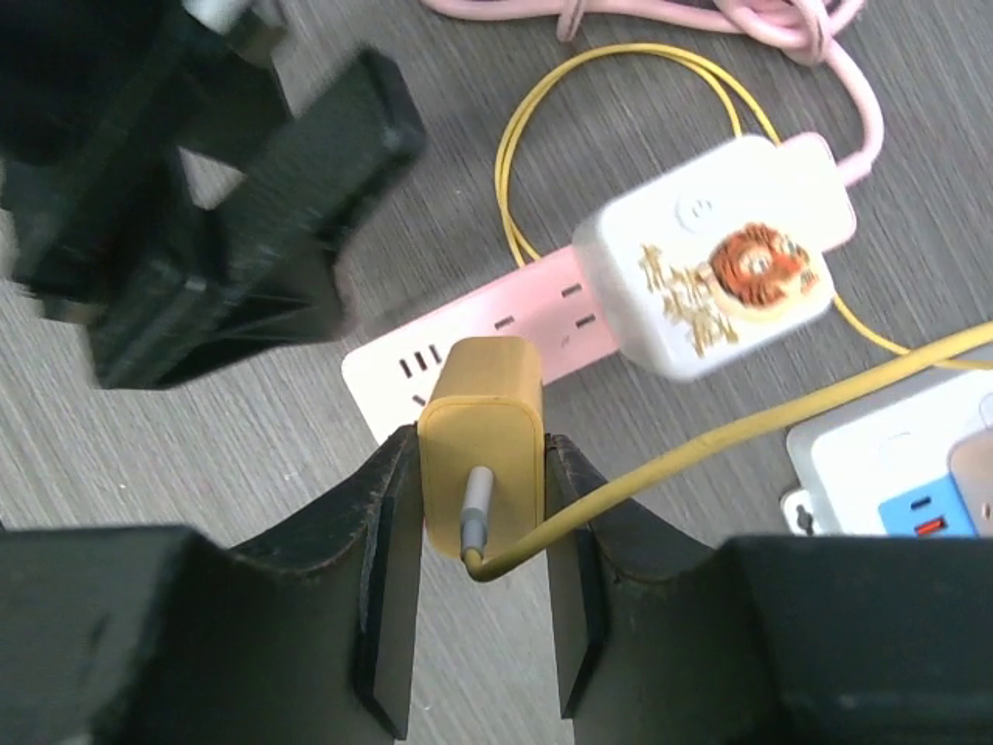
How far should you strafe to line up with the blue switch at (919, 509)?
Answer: right 6.5 inches
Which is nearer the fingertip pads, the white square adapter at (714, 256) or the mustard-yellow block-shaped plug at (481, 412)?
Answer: the mustard-yellow block-shaped plug
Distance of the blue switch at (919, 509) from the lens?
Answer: roughly 9.1 inches
